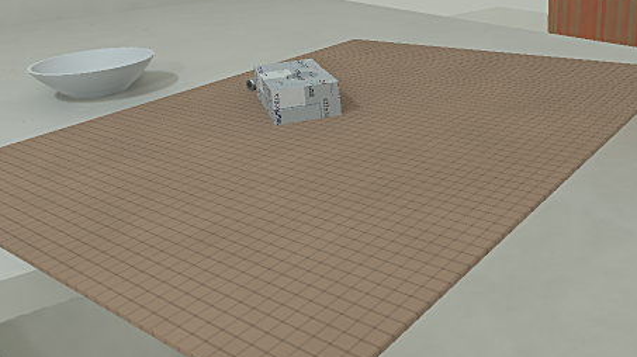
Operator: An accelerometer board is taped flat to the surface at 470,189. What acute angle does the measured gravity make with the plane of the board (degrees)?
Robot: 90
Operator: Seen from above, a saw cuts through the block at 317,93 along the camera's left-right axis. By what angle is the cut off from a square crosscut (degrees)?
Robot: 12
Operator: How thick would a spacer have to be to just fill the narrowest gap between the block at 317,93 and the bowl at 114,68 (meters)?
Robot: 0.129
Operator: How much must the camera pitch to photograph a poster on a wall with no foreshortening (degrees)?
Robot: 23
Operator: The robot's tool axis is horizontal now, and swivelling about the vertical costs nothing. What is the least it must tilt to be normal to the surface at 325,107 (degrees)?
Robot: 0
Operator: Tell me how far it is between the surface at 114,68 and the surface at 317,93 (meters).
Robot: 0.228
